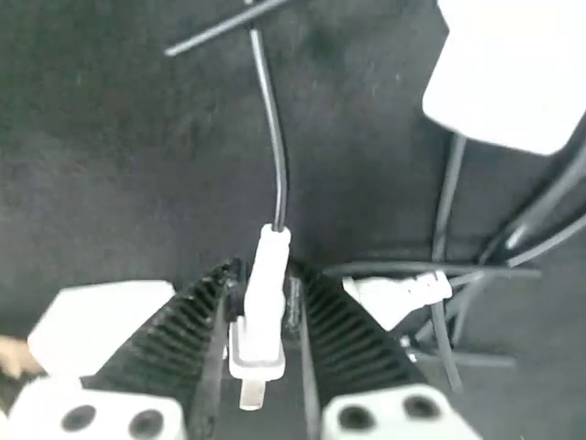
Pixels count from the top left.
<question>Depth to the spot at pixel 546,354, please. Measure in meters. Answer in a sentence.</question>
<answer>The z-distance from the camera to the spot at pixel 546,354 is 0.197m.</answer>
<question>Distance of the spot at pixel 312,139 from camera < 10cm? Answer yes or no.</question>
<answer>No.</answer>
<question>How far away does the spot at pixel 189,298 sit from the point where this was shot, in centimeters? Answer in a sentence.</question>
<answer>The spot at pixel 189,298 sits 10.9cm from the camera.</answer>
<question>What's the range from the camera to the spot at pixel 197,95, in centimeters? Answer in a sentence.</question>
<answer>The spot at pixel 197,95 has a depth from the camera of 12.4cm.</answer>
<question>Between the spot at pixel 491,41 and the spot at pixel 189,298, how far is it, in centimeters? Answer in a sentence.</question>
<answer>The real-world distance between the spot at pixel 189,298 and the spot at pixel 491,41 is approximately 9.3cm.</answer>
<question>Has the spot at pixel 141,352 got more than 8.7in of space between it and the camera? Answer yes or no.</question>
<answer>No.</answer>
